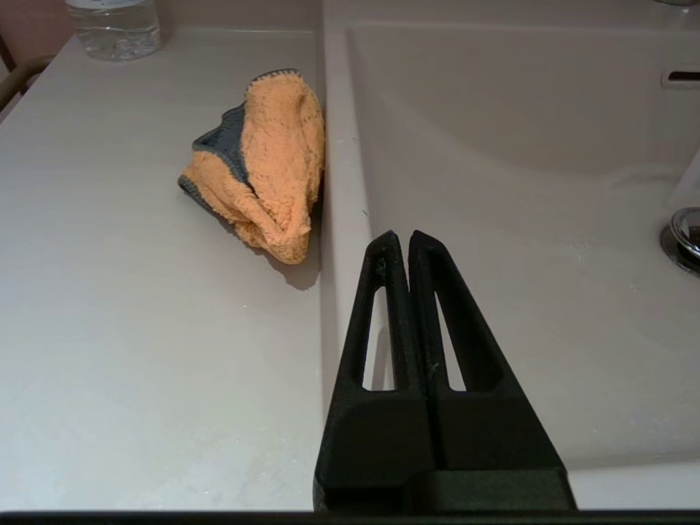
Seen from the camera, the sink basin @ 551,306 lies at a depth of 29.5 cm.
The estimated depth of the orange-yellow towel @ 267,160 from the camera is 22.3 cm.
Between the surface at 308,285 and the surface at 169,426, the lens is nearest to the surface at 169,426.
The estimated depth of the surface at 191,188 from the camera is 27.4 cm.
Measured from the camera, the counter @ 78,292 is 24.4 cm away.
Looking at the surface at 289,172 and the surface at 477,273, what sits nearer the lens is the surface at 289,172.
